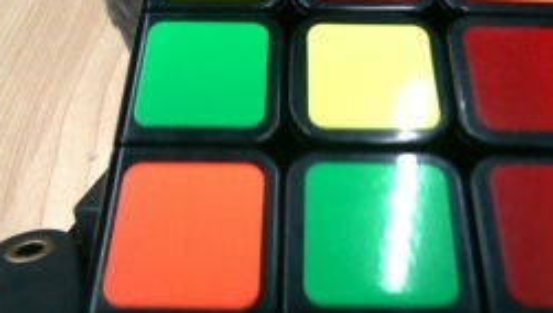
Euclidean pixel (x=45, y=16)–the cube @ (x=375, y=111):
22 cm
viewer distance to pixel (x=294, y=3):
8 cm
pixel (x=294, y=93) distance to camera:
7 cm
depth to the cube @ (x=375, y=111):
7 cm
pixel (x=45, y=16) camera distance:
24 cm
